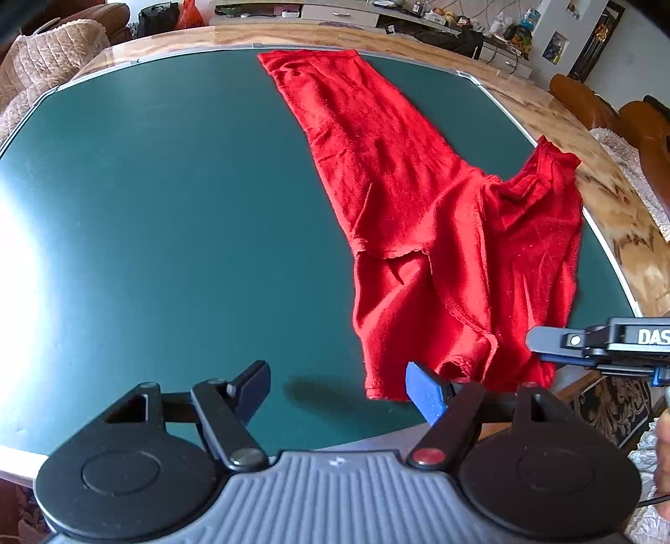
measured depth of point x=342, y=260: 0.22 m
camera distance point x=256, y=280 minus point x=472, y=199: -0.06 m
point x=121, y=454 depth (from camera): 0.05 m
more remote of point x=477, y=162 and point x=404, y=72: point x=404, y=72
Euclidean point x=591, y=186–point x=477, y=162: 0.36 m
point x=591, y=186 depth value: 0.45 m
